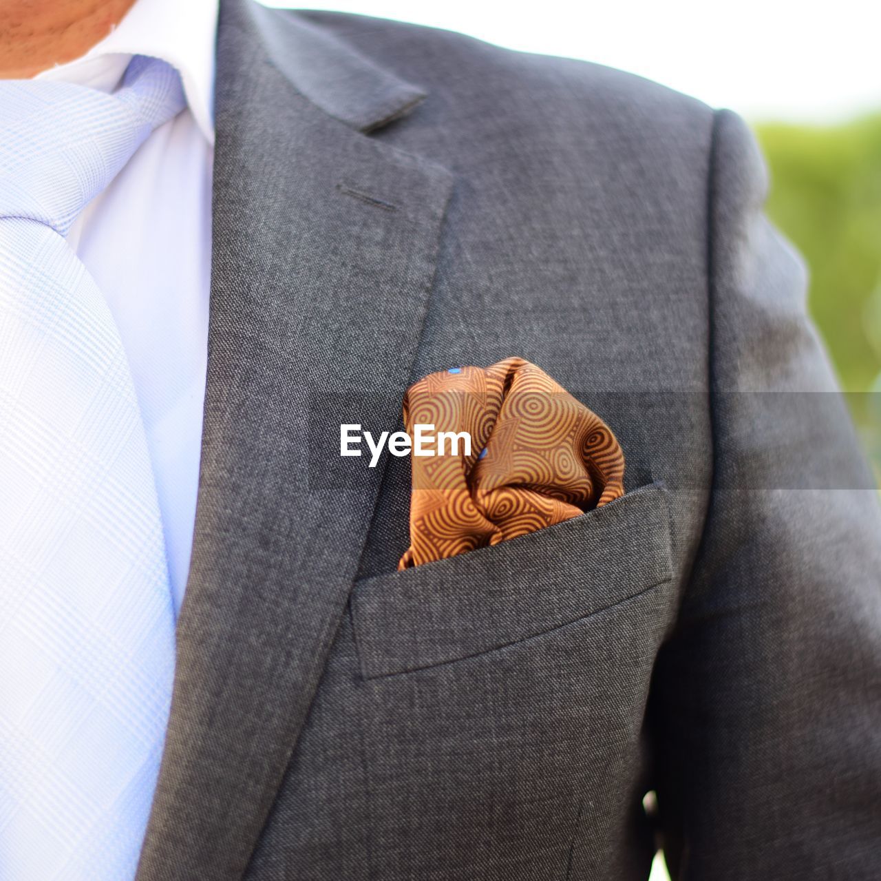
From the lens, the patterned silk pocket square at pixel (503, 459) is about 42 centimeters away.
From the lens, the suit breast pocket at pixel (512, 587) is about 43 centimeters away.
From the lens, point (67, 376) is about 43 centimeters away.
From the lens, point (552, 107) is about 53 centimeters away.
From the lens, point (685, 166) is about 52 centimeters away.
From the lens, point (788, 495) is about 48 centimeters away.
